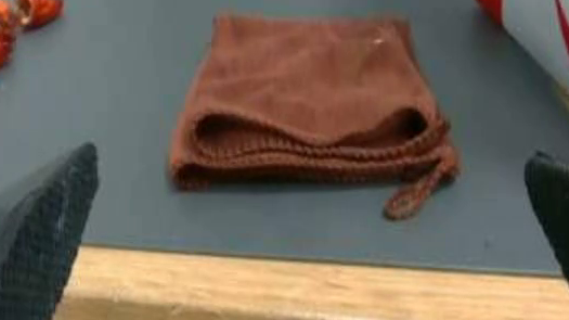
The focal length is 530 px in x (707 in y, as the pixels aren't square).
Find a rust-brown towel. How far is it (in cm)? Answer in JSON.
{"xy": [301, 101], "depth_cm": 28.2}
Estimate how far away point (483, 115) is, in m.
0.29
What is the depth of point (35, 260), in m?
0.10
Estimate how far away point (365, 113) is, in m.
0.26
